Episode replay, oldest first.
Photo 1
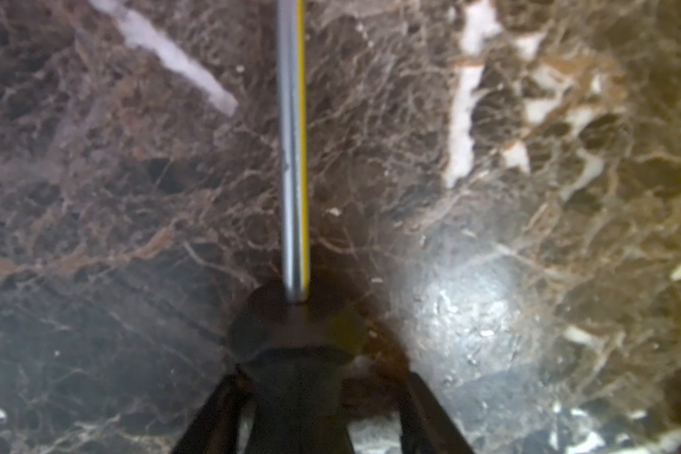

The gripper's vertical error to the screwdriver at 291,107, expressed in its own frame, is 0.069m up.
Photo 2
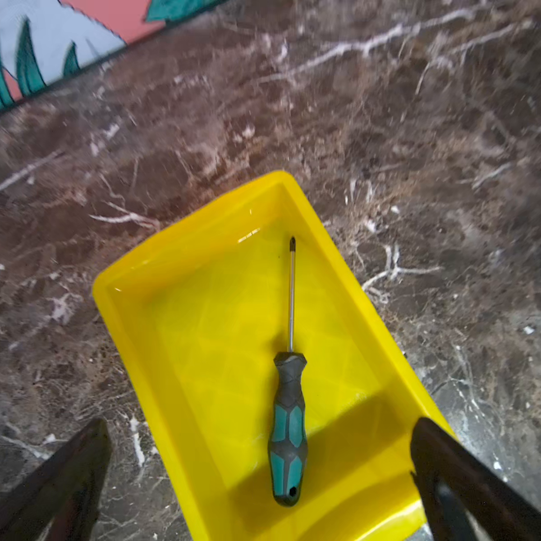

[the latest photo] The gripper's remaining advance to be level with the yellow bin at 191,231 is 0.165m.
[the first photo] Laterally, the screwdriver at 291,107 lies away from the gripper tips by 0.005m left.
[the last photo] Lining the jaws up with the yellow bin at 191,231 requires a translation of 0.052m left and 0.001m up.
